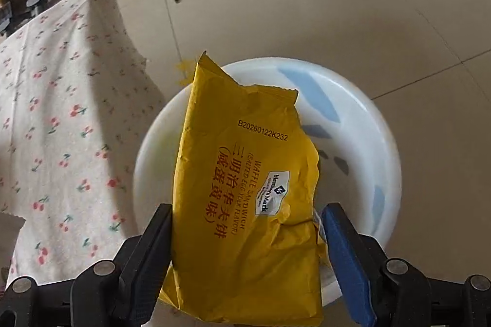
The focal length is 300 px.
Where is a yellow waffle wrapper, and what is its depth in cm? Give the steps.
Location: (246, 199)
Edge pixels: (173, 184), (314, 200)
Apparent span = √((314 − 173)² + (200 − 184)²) = 142 px
Physical span ≈ 5.7 cm
Depth = focal length × physical span ÷ apparent span = 300 × 5.7 ÷ 142 = 12.0 cm
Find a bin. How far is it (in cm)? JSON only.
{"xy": [387, 160], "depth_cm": 18.0}
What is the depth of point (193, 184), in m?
0.11
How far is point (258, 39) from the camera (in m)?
0.65
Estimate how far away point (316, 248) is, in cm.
11.3
